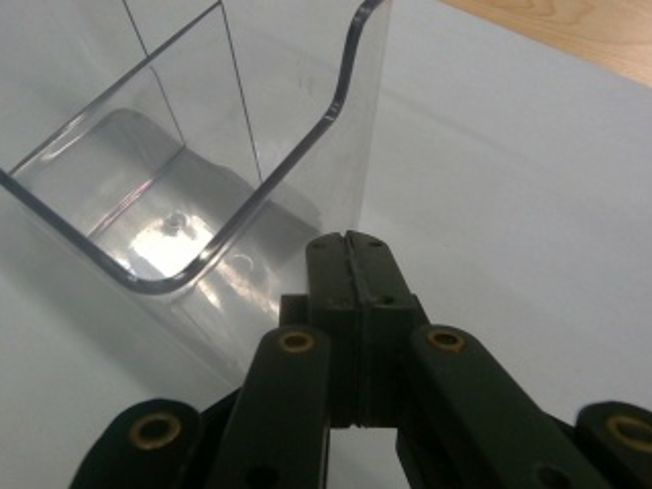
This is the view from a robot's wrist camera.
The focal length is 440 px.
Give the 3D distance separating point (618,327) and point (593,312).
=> Best guess: 0.3 inches.
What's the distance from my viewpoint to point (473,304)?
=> That's 6.0 inches.
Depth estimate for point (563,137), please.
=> It's 7.2 inches away.
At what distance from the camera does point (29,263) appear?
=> Approximately 6.2 inches.
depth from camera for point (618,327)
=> I'd say 5.8 inches.
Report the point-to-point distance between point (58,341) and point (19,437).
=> Roughly 1.2 inches.
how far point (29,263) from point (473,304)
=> Roughly 6.3 inches.
